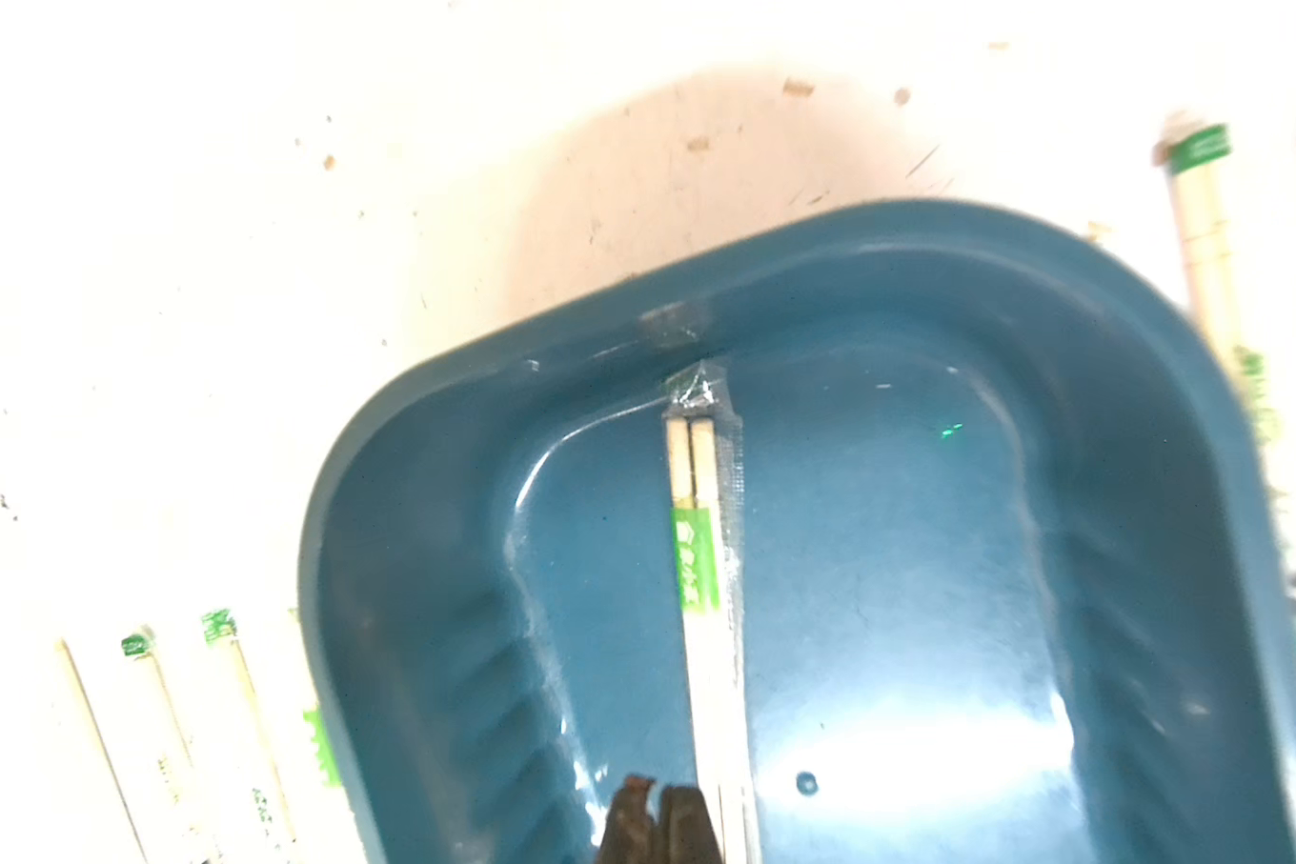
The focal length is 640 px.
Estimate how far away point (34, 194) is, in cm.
21.6
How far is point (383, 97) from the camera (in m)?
0.178
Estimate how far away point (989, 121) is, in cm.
14.0
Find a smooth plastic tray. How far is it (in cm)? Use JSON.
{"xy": [1058, 852], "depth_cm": 15.7}
